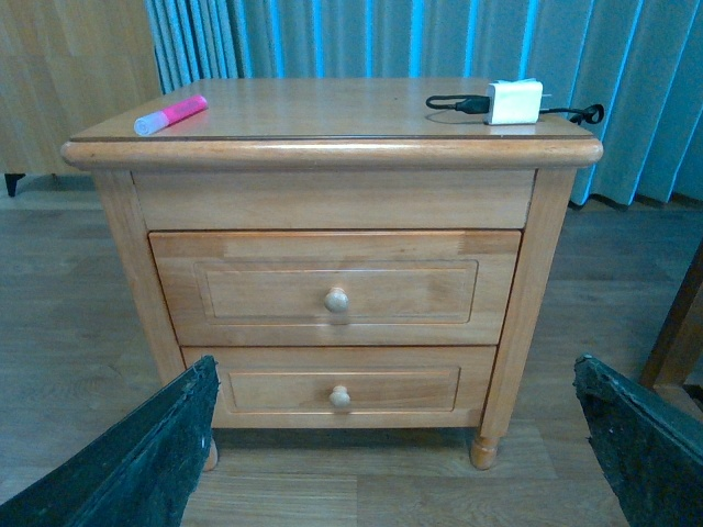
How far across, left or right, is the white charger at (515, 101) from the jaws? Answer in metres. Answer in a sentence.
Centering the tool tip on the white charger at (515, 101) calls for a sideways translation of 0.147 m right.
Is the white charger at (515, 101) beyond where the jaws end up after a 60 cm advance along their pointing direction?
Nope.
